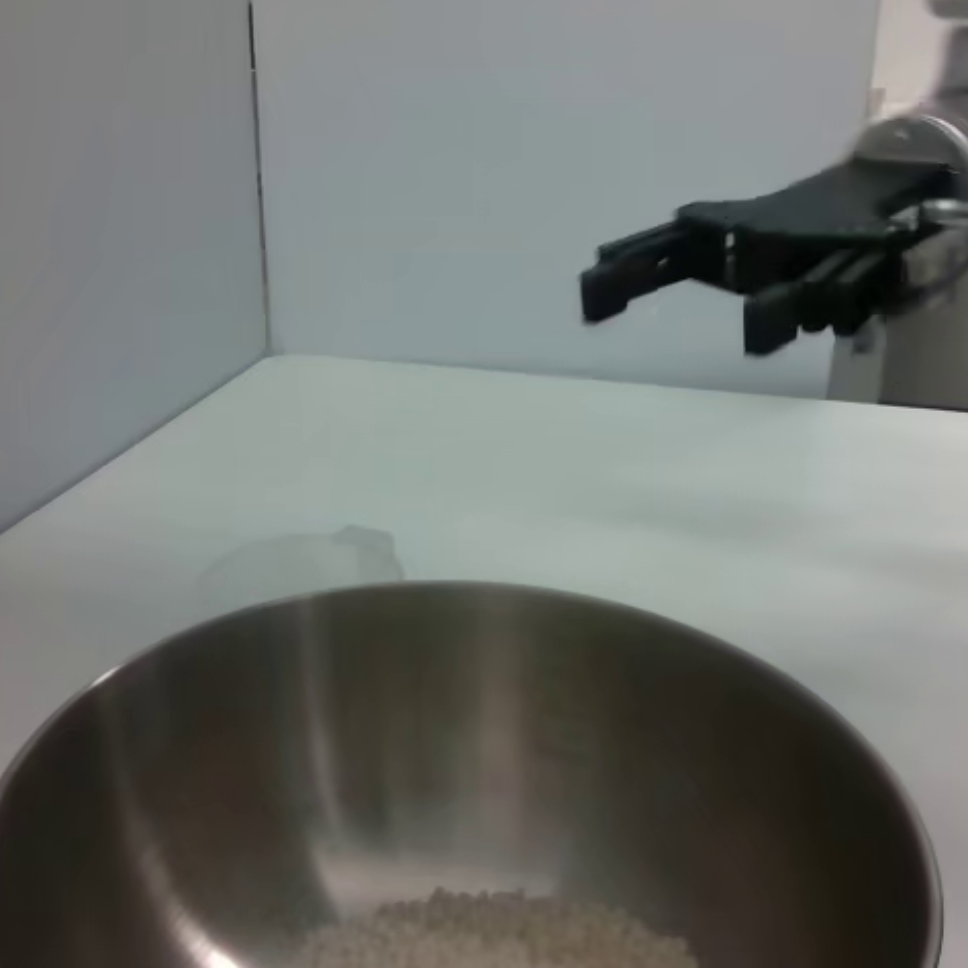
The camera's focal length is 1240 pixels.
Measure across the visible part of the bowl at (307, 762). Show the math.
Real size ≈ 21.6 cm
Edges: (5, 776), (891, 776)
Apparent size = 891 - 5 = 886 px
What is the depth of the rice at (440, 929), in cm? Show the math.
Real size ≈ 9.6 cm
Edges: (323, 929), (648, 929)
Apparent size = 648 - 323 = 325 px
Depth = focal length × real size / apparent size = 1240 × 9.6 / 325 = 36.6 cm
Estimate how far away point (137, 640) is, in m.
0.542
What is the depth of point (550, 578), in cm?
58.6
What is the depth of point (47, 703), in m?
0.497
